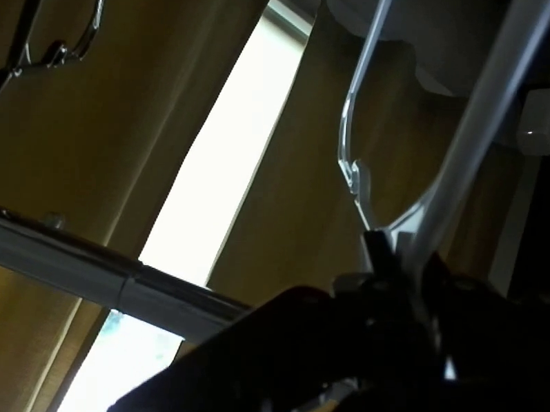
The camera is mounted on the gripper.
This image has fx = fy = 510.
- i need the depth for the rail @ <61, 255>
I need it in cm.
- 24cm
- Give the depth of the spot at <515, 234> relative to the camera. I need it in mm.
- 1620mm
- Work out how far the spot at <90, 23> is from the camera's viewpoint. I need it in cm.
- 104cm
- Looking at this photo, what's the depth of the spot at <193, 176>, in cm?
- 121cm
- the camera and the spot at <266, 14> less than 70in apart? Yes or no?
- yes
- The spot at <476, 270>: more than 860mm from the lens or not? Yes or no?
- yes
